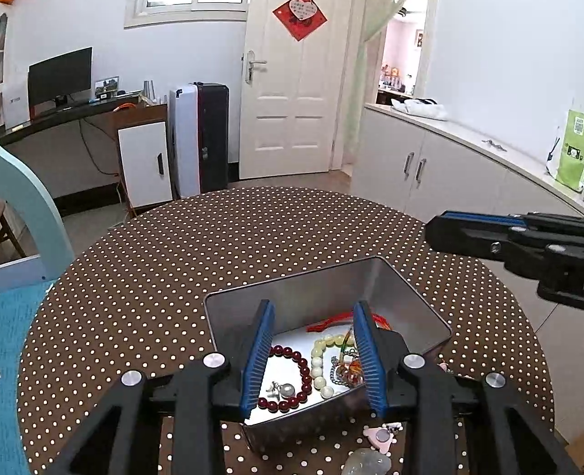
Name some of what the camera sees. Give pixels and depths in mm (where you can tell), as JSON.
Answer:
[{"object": "orange pendant", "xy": [353, 369]}, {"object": "brown polka-dot table", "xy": [154, 286], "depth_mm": 268}, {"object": "pale green bead bracelet", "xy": [319, 370]}, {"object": "open metal tin", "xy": [409, 295], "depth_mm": 195}]

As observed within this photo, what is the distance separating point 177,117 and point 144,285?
144.4 centimetres

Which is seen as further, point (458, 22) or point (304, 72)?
point (304, 72)

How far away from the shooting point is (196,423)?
0.052 m

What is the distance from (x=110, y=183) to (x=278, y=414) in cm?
221.8

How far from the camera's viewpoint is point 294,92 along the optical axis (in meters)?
1.972

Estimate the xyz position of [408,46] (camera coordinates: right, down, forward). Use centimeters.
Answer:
(182.8, -313.3, 348.4)

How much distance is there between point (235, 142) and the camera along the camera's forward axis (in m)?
2.116

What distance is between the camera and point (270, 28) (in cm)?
160.1

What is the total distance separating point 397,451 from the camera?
5.63 inches

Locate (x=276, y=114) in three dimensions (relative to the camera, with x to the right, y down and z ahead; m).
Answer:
(-0.132, -0.954, 2.027)

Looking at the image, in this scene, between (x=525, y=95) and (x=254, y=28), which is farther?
(x=254, y=28)

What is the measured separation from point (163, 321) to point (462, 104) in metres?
1.614

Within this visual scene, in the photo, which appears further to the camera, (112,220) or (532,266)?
(112,220)

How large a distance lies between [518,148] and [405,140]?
24.05 inches

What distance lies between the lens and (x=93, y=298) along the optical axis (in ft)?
0.784

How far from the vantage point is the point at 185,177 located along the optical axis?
1.627 metres

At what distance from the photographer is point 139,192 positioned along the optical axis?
1.397 metres
